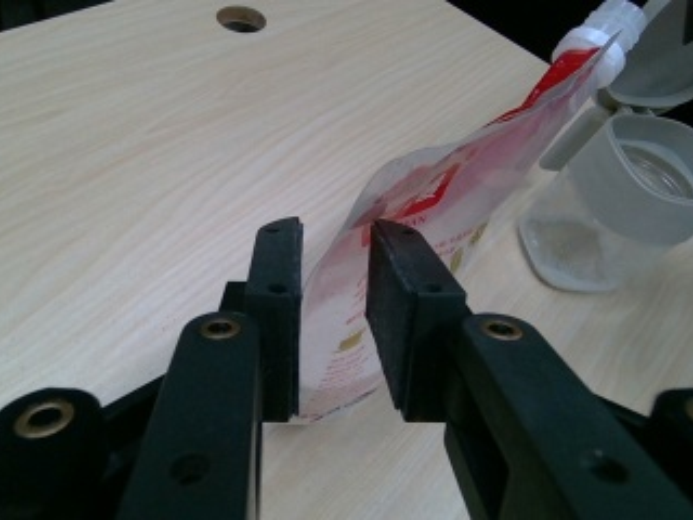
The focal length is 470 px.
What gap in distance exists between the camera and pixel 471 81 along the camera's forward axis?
0.490 meters

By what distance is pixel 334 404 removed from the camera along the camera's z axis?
8.58 inches

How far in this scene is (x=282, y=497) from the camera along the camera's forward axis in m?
0.232

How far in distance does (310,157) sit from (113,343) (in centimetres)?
20.2

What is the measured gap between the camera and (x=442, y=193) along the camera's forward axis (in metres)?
0.130

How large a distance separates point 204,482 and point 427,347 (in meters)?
0.047

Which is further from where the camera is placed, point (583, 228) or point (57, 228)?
point (583, 228)

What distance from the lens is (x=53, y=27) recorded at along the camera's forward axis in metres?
0.387

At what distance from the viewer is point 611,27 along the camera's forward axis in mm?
137

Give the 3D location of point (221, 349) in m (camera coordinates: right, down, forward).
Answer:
(-0.019, 0.014, 0.070)

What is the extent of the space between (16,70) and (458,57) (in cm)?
41.7

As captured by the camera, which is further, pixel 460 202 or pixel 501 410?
pixel 460 202

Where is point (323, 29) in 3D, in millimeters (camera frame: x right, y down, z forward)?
(-24, -237, 481)

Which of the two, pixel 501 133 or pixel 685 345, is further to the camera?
pixel 685 345

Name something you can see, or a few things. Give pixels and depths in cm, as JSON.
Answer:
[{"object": "pouch", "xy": [410, 204], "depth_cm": 12.3}, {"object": "open grey flip lid", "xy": [676, 61], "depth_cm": 30.1}]

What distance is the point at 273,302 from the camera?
0.081 meters

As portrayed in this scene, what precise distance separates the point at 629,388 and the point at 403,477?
6.75 inches

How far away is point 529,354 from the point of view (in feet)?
0.236
